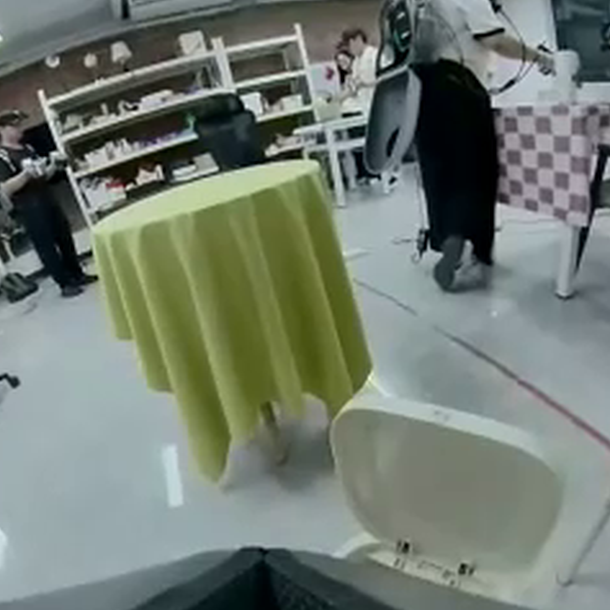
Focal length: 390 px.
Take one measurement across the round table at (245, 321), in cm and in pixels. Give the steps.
Real span ≈ 55.0 cm
Opposite edges: (135, 353), (353, 290)
Apparent span = √((353 − 135)² + (353 − 290)²) = 227 px
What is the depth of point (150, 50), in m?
3.59
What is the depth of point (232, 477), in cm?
107.9
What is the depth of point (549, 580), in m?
0.61
